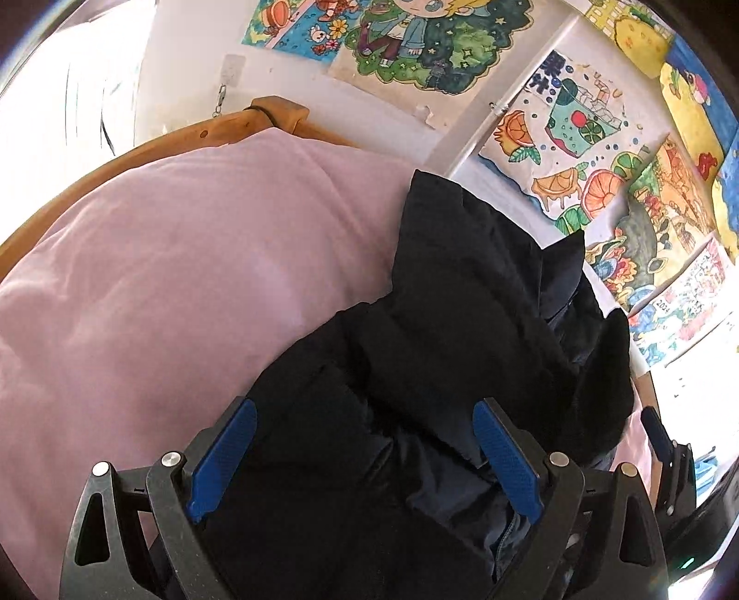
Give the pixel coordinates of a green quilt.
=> Can't see any green quilt
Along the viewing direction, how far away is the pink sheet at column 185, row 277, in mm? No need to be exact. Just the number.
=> 144
